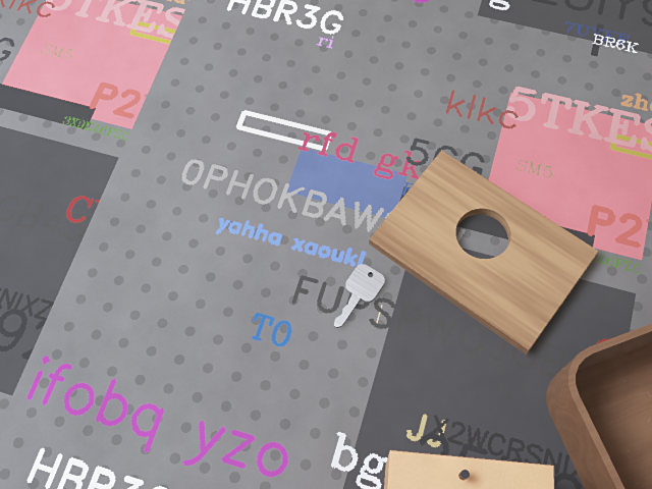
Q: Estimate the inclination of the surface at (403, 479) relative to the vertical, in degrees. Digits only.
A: 90
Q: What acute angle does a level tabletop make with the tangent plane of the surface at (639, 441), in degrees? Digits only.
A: 0
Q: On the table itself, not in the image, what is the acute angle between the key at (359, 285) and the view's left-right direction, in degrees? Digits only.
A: 56
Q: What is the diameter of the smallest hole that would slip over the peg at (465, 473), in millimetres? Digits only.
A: 5
